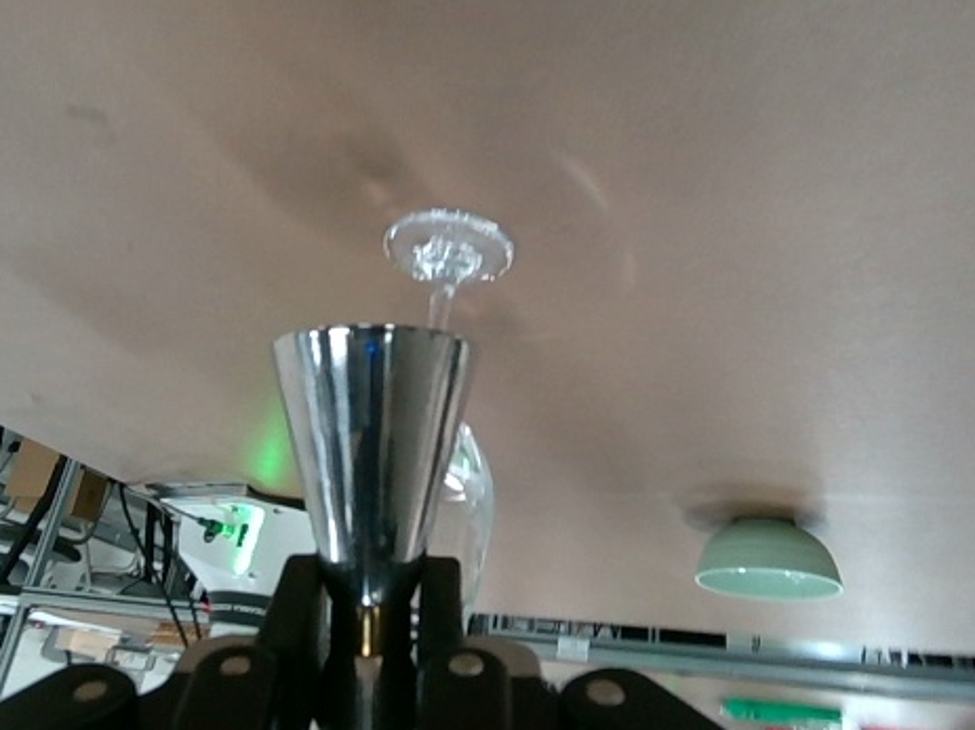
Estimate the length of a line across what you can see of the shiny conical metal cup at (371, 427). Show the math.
Real span ≈ 4.9 cm
Opposite edges: (371, 327), (371, 606)
Span in the image = 606 − 327 = 279 px
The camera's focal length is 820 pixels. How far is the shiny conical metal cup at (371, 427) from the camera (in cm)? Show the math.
Distance = focal length × real span ÷ span in the image = 820 × 4.9 ÷ 279 = 14.4 cm
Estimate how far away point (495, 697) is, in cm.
11.0
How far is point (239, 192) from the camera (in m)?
0.423
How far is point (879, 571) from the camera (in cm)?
91.2
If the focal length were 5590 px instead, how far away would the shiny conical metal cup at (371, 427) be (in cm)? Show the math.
Distance = focal length × real span ÷ span in the image = 5590 × 4.9 ÷ 279 = 98.2 cm
